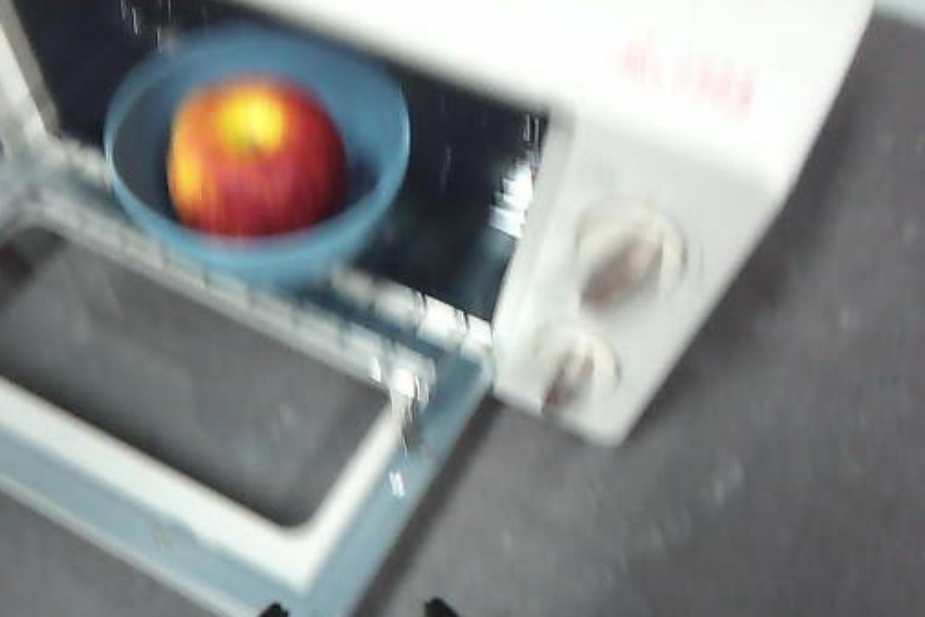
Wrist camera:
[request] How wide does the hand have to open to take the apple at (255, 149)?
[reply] approximately 7.4 centimeters
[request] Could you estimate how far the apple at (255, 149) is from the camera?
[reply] approximately 32.8 centimeters
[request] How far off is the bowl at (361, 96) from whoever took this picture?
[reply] approximately 31.7 centimeters
